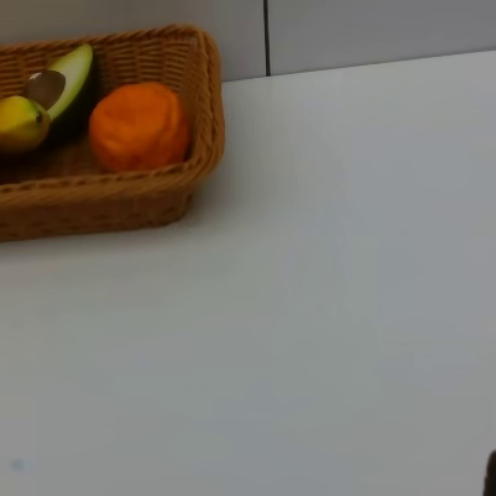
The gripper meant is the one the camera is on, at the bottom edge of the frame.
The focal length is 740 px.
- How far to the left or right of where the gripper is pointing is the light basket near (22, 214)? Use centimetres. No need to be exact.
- 12 centimetres left
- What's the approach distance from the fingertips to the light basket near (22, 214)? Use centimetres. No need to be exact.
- roughly 39 centimetres
